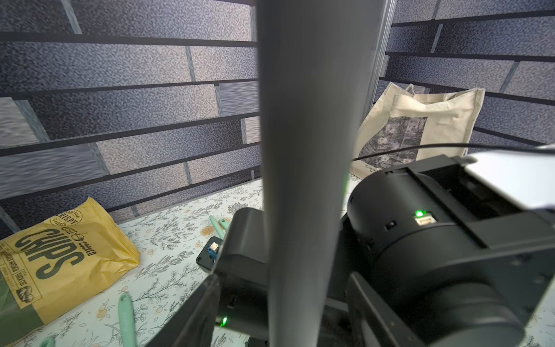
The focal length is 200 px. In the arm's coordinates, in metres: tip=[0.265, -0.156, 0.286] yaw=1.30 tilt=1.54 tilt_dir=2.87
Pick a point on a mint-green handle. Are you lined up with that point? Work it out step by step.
Mint-green handle: at (124, 304)
Going straight down, the gripper lands at: (280, 282)
Error right in the image ≈ -0.267 m
Error up in the image ≈ 0.130 m (measured parallel to the ground, though from here the point appears below the landing spot)
Image right, in the arm's axes = (cos(yaw), sin(yaw)) = (cos(1.30), sin(1.30)) = (0.267, 0.964)
Image up, in the arm's axes = (-sin(yaw), cos(yaw)) = (-0.964, 0.267)
Move = error right × image right + error up × image up = -0.267 × (0.267, 0.964) + 0.130 × (-0.964, 0.267) = (-0.197, -0.223) m
Goal = tip + move = (0.265, -0.156) + (-0.197, -0.223) = (0.068, -0.379) m
Length of the move = √((-0.197)² + (-0.223)²) = 0.298 m
Lined up (within 0.02 m)? 0.298 ≥ 0.02, so no
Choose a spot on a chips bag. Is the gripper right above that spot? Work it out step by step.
Chips bag: at (64, 258)
Going straight down, the gripper lands at: (280, 282)
Error right in the image ≈ -0.364 m
Error up in the image ≈ 0.164 m
Image right, in the arm's axes = (cos(yaw), sin(yaw)) = (cos(1.30), sin(1.30)) = (0.267, 0.964)
Image up, in the arm's axes = (-sin(yaw), cos(yaw)) = (-0.964, 0.267)
Move = error right × image right + error up × image up = -0.364 × (0.267, 0.964) + 0.164 × (-0.964, 0.267) = (-0.255, -0.307) m
Goal = tip + move = (0.265, -0.156) + (-0.255, -0.307) = (0.010, -0.463) m
Length of the move = √((-0.255)² + (-0.307)²) = 0.399 m
Lined up (within 0.02 m)? 0.399 ≥ 0.02, so no
